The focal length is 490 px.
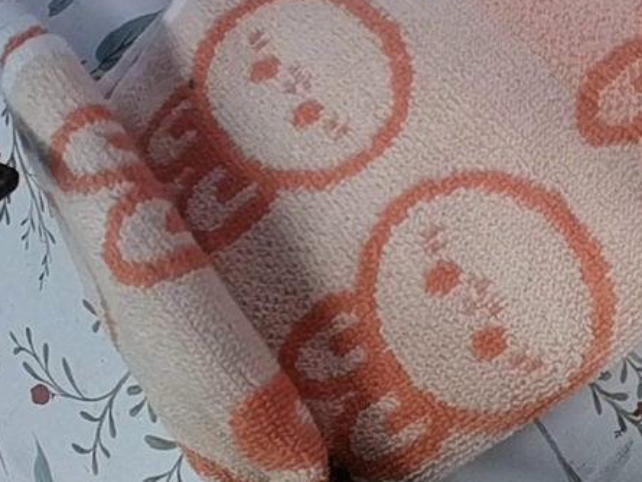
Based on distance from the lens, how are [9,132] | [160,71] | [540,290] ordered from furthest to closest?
[9,132]
[160,71]
[540,290]

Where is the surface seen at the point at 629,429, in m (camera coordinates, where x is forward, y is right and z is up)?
(0.087, 0.067, -0.041)

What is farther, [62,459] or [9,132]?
[9,132]

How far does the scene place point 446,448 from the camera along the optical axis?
0.09 m

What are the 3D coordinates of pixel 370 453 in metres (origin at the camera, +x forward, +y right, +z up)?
(0.092, 0.010, -0.042)

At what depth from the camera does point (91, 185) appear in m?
0.09

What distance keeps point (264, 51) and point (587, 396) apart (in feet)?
0.34

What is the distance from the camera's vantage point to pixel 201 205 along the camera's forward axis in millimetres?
109

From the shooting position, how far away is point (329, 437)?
3.72 inches

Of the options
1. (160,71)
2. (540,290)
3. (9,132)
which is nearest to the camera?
(540,290)

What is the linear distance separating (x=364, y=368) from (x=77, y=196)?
0.07 m

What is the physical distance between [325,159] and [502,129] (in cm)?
3.7

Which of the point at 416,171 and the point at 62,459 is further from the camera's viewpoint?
the point at 62,459

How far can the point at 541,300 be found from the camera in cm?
8.4

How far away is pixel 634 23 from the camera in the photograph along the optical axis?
8.1 cm

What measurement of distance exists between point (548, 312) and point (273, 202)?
2.35 inches

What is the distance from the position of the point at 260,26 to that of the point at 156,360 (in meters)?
0.08

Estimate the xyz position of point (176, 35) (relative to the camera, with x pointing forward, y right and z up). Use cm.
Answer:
(11.5, -3.7, 5.3)

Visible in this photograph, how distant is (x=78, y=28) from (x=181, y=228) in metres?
0.11

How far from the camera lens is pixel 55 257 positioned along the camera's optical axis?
14.0 cm

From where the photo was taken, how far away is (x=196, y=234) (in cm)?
10.8

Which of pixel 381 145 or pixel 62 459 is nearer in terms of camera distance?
pixel 381 145

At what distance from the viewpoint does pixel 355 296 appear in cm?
9.6
